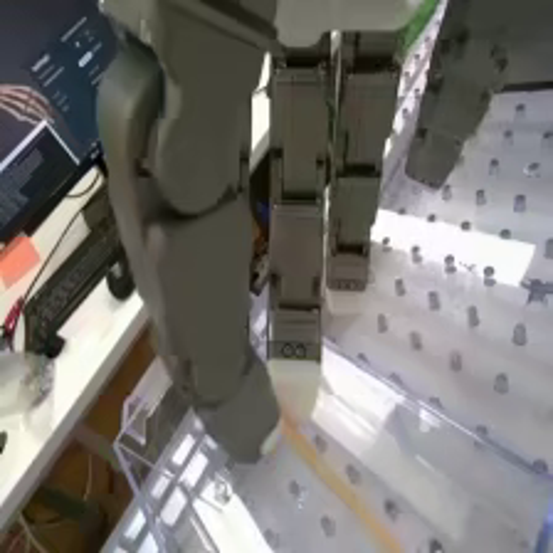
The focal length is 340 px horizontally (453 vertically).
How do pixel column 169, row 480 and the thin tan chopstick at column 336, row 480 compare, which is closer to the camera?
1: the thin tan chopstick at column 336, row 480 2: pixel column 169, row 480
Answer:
1
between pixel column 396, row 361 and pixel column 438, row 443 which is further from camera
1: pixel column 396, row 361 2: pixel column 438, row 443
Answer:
1
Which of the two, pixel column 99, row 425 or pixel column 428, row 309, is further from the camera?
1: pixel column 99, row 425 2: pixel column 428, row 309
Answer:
1
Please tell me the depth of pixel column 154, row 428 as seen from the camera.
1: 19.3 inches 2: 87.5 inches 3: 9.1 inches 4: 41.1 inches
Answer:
3
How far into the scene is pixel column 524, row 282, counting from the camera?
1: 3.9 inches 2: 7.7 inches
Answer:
2
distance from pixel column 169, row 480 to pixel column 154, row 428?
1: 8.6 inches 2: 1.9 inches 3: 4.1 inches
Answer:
2
